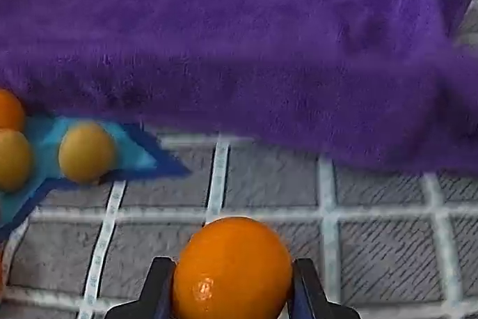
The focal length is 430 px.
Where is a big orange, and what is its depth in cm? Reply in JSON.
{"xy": [233, 270], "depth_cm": 9.9}
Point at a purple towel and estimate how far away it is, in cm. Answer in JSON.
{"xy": [303, 31], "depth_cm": 22.7}
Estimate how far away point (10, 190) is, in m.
0.179
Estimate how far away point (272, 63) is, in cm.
16.3
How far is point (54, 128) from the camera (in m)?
0.207
